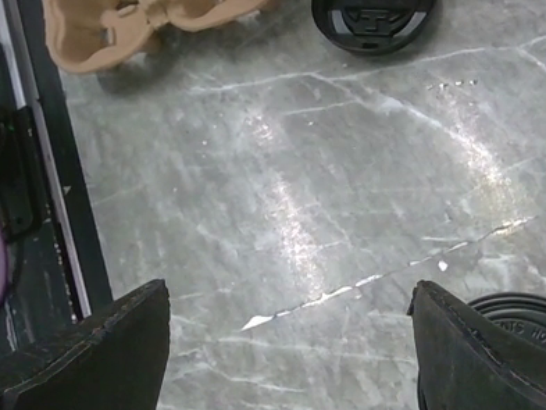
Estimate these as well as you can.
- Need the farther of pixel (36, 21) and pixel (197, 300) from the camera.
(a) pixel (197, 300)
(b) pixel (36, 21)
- (b) pixel (36, 21)
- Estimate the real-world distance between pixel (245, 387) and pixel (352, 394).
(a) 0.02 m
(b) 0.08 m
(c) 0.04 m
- (b) 0.08 m
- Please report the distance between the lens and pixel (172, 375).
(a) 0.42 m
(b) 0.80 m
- (a) 0.42 m
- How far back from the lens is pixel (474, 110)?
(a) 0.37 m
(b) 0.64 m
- (a) 0.37 m
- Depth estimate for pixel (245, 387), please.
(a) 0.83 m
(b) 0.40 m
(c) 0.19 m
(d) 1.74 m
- (b) 0.40 m
